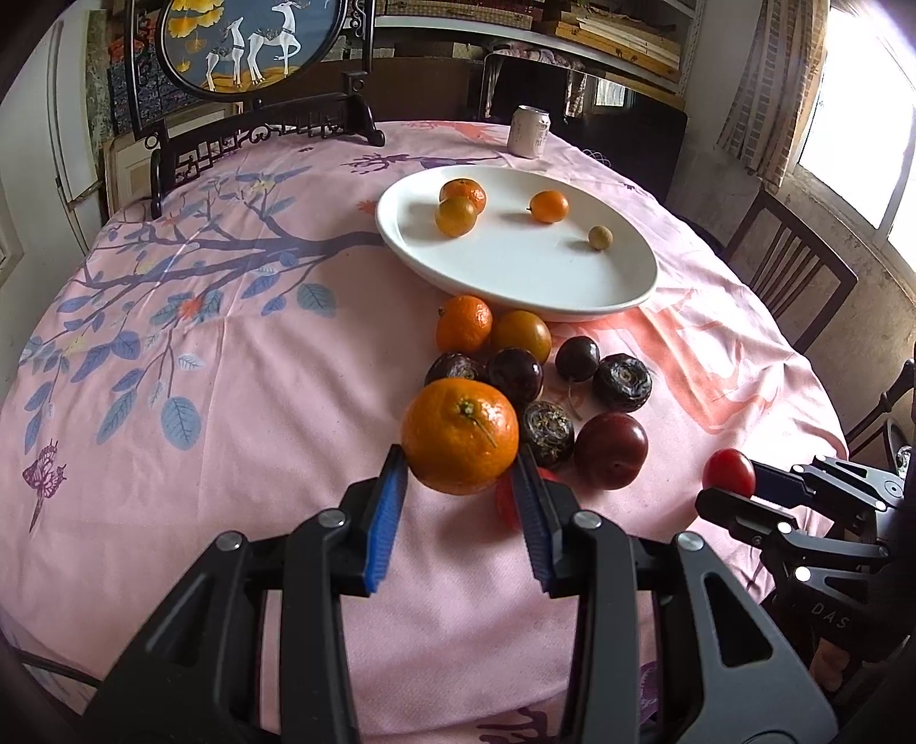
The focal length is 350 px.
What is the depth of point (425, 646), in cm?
11.0
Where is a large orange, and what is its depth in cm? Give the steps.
Position in the image: (459, 430)
Edge pixels: (401, 424), (517, 449)
Size in pixels = sqrt((517 - 401)^2 + (449 - 424)^2) = 119 px
Real size: about 3.8 cm
Depth = focal length * real size / size in pixels = 350 * 3.8 / 119 = 11.2 cm
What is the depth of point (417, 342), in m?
0.222
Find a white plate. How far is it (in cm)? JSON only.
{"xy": [513, 262], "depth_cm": 28.5}
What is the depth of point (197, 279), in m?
0.241
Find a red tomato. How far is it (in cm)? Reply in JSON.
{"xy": [730, 471], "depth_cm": 12.3}
